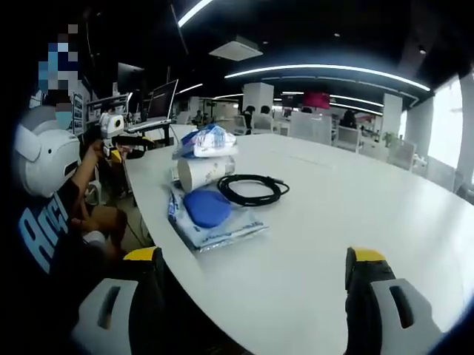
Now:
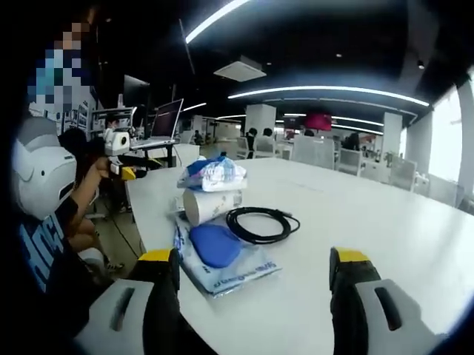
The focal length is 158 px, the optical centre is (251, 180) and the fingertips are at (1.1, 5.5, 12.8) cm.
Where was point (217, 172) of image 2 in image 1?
[208, 139]
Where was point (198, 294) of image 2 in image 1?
[186, 250]
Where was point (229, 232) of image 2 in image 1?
[220, 196]
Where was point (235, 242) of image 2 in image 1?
[225, 204]
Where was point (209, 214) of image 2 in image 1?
[202, 179]
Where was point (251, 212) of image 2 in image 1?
[243, 180]
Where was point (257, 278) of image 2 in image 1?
[244, 235]
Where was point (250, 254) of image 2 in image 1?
[240, 215]
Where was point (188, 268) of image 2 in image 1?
[180, 229]
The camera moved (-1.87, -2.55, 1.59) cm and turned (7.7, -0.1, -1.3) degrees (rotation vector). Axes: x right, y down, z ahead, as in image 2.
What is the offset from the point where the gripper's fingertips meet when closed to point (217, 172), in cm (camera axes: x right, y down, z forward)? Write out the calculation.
Same point in image 1: (208, 139)
Lens distortion: too large to triangulate
Depth by eye ~ 25.4 cm
Right of the camera = (x - centre x) * depth / focal length = (217 - 251) * 25.4 / 158 = -5.5 cm
Down from the camera = (y - centre y) * depth / focal length = (172 - 180) * 25.4 / 158 = -1.3 cm
From the fingertips = (right, down, depth) - fingertips = (-5.5, -1.3, 25.4) - (1.1, 5.5, 12.8) = (-6.6, -6.8, 12.6) cm
Would closing now pinch that exact spot? no
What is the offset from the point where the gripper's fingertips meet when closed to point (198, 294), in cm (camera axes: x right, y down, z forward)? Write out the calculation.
Same point in image 1: (186, 250)
Lens distortion: too large to triangulate
Depth by eye ~ 14.9 cm
Right of the camera ~ -6.7 cm
Down from the camera ~ 14.3 cm
From the fingertips = (right, down, depth) - fingertips = (-6.7, 14.3, 14.9) - (1.1, 5.5, 12.8) = (-7.8, 8.8, 2.1) cm
Would closing now pinch that exact spot? no
